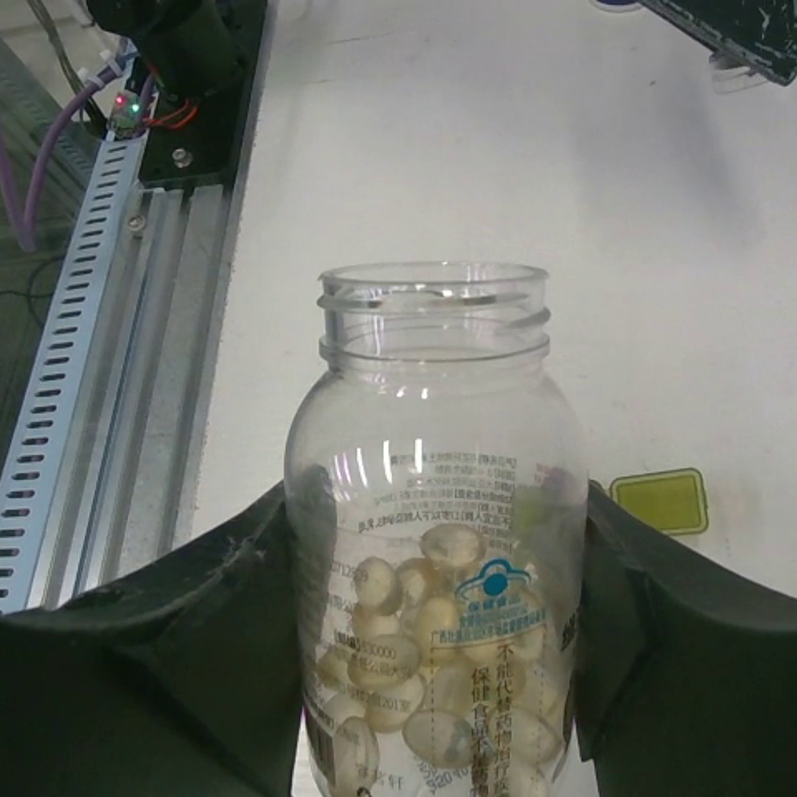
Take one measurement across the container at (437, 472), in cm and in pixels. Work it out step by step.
Physical size ≈ 4.7 cm
Edge pixels: (294, 529), (583, 529)
Size in pixels = 583 − 294 = 289 px
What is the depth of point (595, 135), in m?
0.404
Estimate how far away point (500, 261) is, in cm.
37.7
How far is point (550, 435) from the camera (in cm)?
9.9
